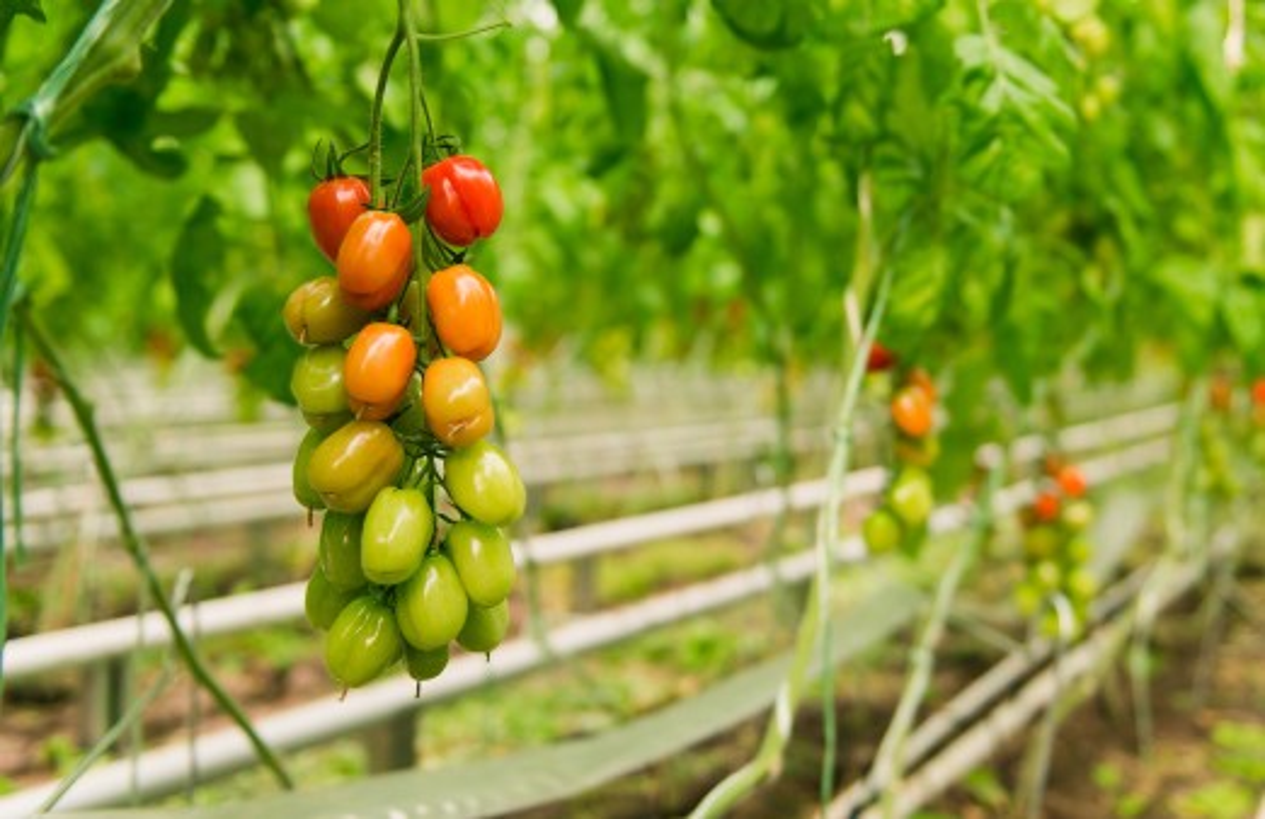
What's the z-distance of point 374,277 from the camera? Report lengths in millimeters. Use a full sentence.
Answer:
From the viewpoint of this photo, point 374,277 is 644 mm away.
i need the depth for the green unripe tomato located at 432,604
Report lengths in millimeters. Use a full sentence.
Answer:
From where the picture was taken, the green unripe tomato located at 432,604 is about 664 mm away.
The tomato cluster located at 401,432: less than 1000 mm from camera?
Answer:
yes
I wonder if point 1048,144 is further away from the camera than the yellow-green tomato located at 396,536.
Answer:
yes
